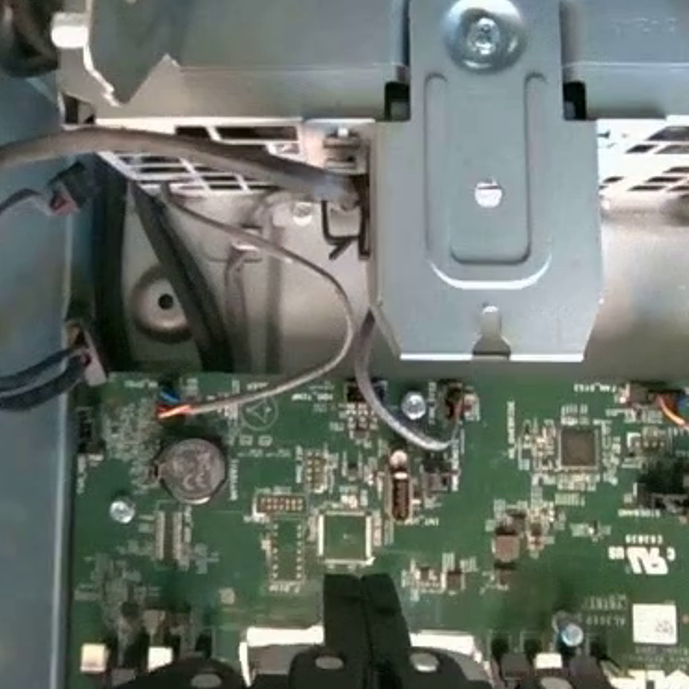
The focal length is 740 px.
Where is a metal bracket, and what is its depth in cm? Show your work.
Position in the image: (483, 181)
Edges: (372, 171), (597, 171)
Size in the image = 597 − 372 = 225 px
Real size ≈ 4.9 cm
Distance from the camera = focal length × real size / size in the image = 740 × 4.9 / 225 = 16.1 cm
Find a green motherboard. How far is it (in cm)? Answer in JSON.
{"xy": [578, 520], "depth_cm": 23.1}
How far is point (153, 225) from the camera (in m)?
0.257
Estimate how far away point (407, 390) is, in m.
0.238
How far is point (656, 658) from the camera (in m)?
0.226
